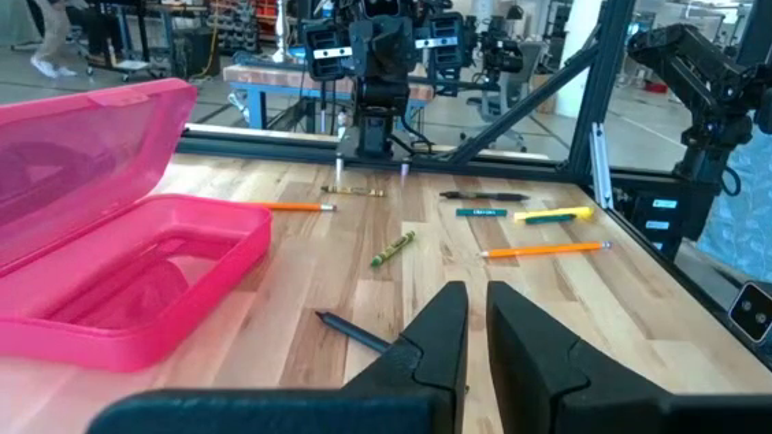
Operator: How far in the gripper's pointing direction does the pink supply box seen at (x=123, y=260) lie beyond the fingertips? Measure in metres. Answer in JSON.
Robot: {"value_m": 0.28}
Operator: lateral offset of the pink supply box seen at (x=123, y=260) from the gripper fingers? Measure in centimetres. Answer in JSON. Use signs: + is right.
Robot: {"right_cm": -31}
